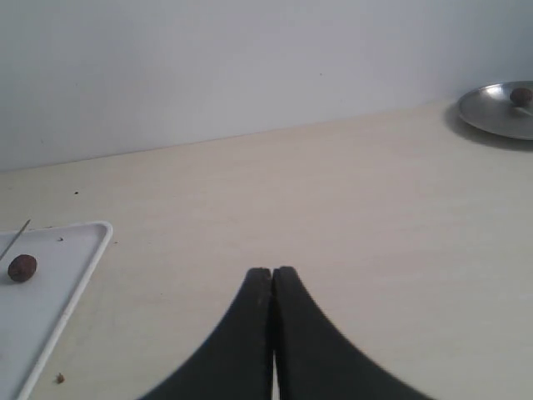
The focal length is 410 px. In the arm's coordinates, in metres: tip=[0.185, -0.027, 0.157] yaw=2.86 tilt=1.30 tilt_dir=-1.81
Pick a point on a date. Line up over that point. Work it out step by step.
Date: at (22, 267)
Going straight down, the gripper lands: below the picture
Offset right in the picture ≈ -0.272 m
Offset up in the picture ≈ 0.218 m
Picture right, in the arm's axes = (cos(yaw), sin(yaw)) = (cos(2.86), sin(2.86)) = (-0.961, 0.278)
Picture up, in the arm's axes = (-sin(yaw), cos(yaw)) = (-0.278, -0.961)
Move = offset right · picture right + offset up · picture up = -0.272 · (-0.961, 0.278) + 0.218 · (-0.278, -0.961) = (0.201, -0.285) m
Target = tip + move = (0.185, -0.027) + (0.201, -0.285) = (0.386, -0.312) m
Length of the move = √(0.201² + (-0.285)²) = 0.349 m
Lined up before the move (within 0.02 m)? 0.349 ≥ 0.02, so no
